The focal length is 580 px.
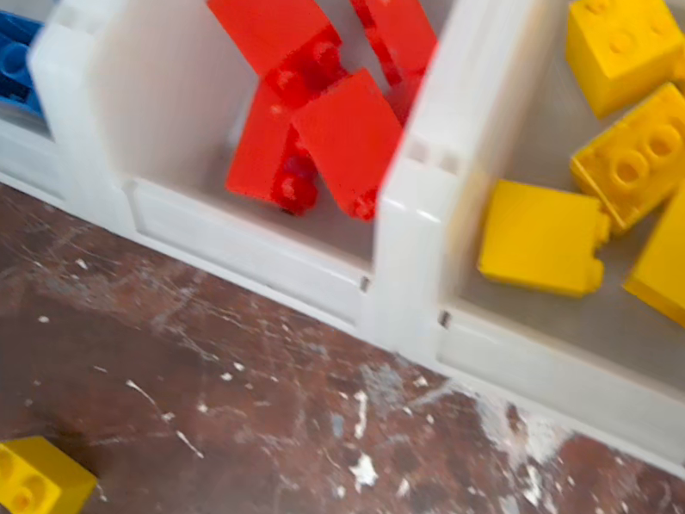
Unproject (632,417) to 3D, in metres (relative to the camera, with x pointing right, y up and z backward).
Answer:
(0.093, -0.049, -0.174)

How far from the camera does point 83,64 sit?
0.206 m

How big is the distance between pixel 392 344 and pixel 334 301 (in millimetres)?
25

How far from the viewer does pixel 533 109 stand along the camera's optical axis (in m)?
0.234

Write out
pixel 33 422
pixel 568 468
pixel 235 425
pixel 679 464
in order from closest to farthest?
pixel 679 464, pixel 568 468, pixel 235 425, pixel 33 422

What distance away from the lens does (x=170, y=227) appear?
23.6cm

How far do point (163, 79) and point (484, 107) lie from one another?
0.125 m

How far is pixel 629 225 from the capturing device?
0.194 meters

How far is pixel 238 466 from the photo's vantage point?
25.6 cm

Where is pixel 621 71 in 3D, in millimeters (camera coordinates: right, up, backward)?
(98, 62, -187)

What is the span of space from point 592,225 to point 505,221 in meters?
0.031

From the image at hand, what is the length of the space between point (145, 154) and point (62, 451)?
123 mm

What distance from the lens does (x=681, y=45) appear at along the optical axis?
0.183 metres

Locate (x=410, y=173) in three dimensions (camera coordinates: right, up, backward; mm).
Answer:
(20, 22, -167)

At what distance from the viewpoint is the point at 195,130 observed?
0.259 m

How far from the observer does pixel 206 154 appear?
0.269 meters

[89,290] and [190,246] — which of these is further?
[89,290]

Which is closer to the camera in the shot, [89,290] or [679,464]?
[679,464]

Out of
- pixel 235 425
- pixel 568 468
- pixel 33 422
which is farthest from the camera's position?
pixel 33 422

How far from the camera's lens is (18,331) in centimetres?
29.7

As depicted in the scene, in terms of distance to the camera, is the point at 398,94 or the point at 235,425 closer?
the point at 398,94

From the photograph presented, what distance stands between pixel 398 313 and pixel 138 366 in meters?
0.130

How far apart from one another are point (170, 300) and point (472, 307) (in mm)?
137
